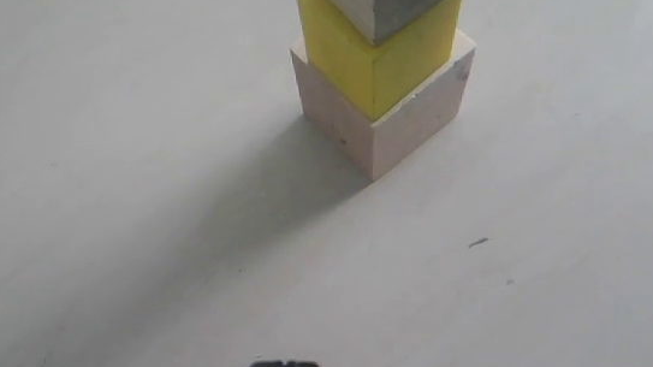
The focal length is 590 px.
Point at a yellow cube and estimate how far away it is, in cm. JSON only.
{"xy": [373, 76], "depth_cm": 30.2}
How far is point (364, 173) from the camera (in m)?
0.417
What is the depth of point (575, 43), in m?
0.426
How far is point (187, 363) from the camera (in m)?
0.396
